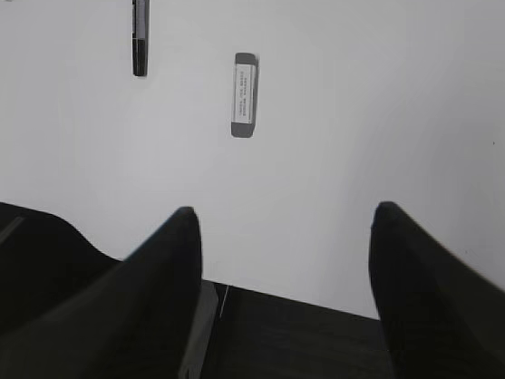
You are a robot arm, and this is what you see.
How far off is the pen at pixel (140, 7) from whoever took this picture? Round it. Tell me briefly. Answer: 13 inches from the camera.
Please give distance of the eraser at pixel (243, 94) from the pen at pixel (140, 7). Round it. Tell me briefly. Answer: Close to 4 inches.
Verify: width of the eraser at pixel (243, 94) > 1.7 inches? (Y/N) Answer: N
